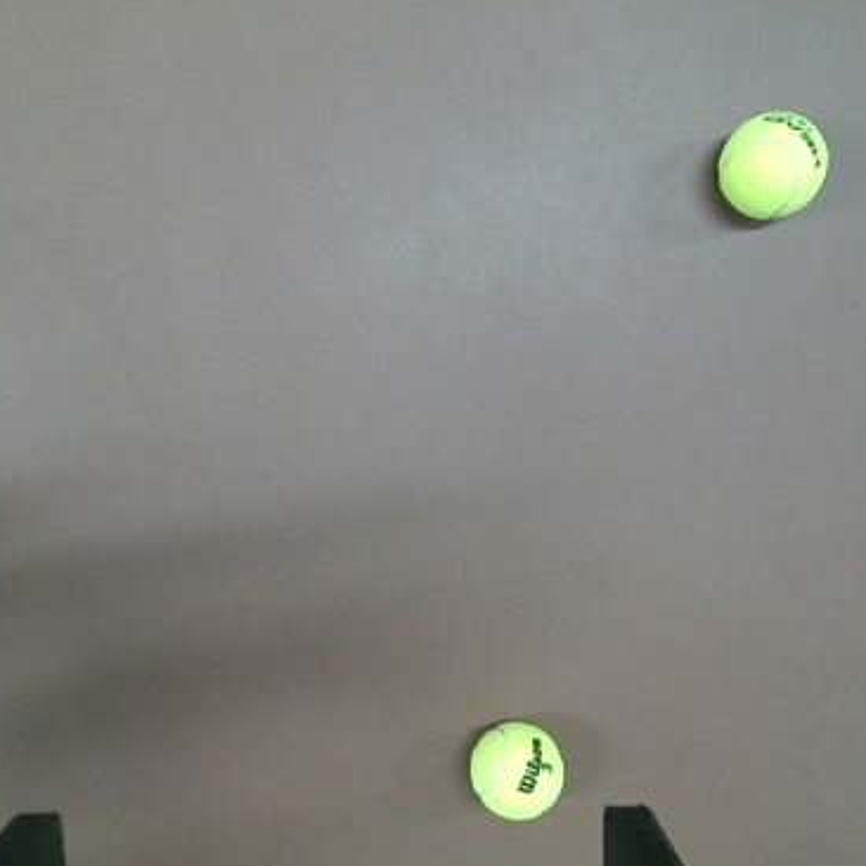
Prompt: gripper aperture needed for the yellow-green tennis ball near (772, 166), in centimetres? A rough figure will do. Say it as you would aloud.
Response: seven centimetres

